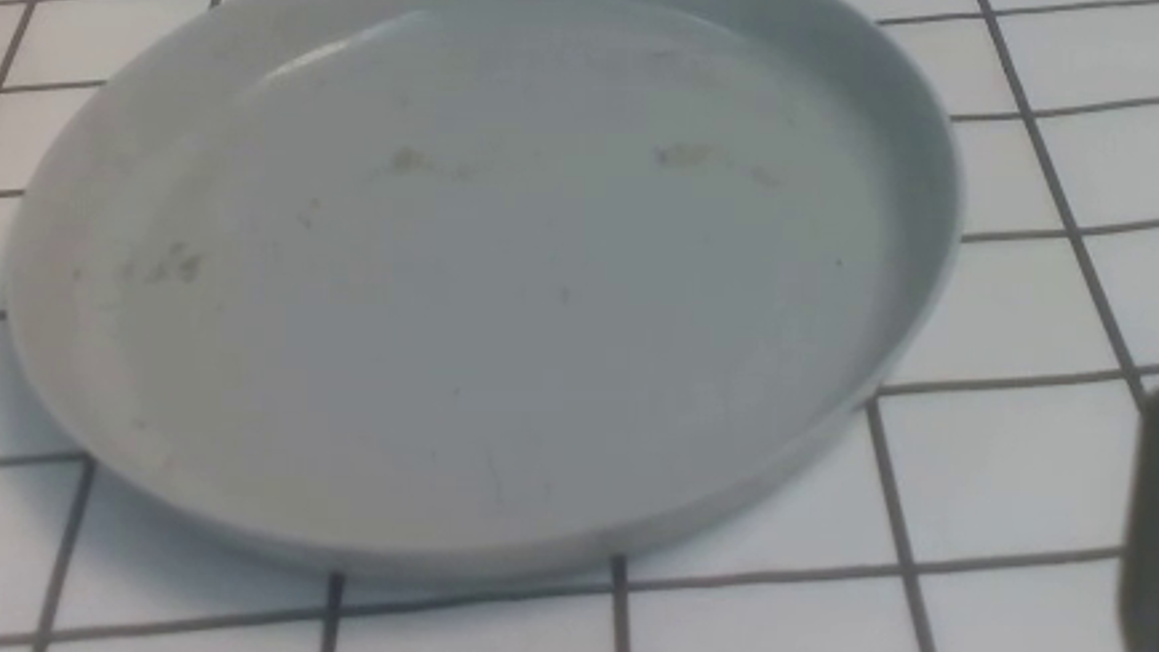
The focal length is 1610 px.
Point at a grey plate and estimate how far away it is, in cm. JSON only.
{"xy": [487, 241], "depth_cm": 33.6}
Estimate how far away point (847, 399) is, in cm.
28.0
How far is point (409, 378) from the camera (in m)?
0.308
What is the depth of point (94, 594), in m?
0.274
